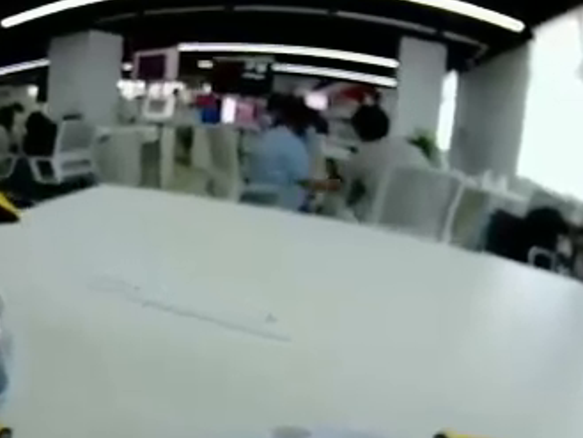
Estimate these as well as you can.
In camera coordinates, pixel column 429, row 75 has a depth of 204.7 in.
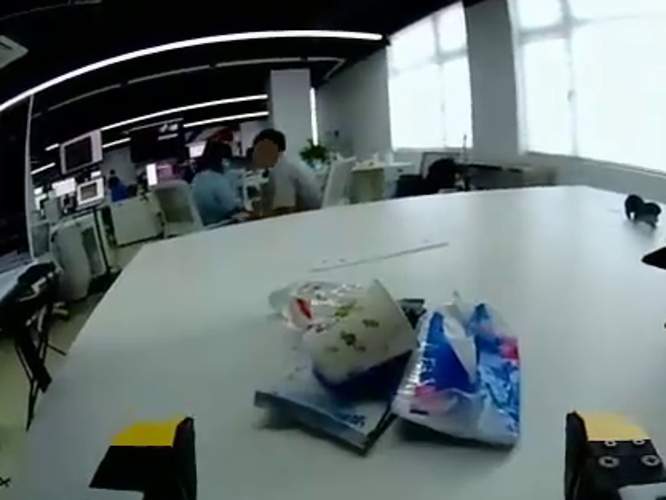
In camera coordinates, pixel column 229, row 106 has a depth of 224.8 in.
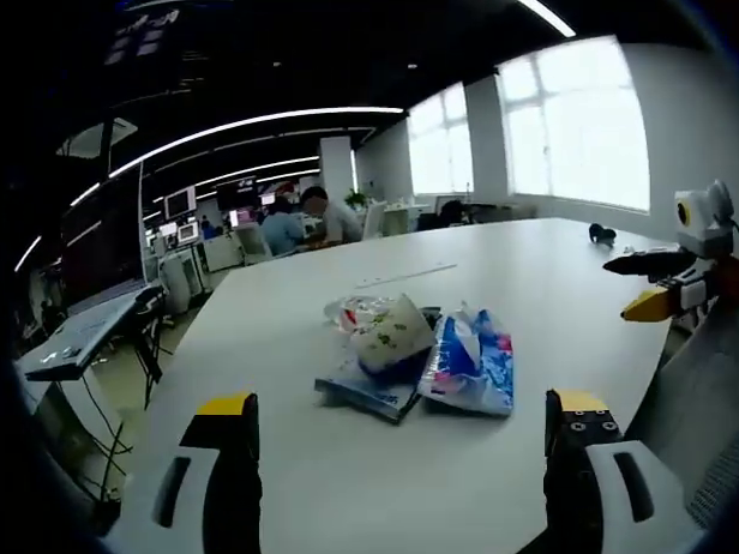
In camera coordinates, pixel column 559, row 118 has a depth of 65.2 in.
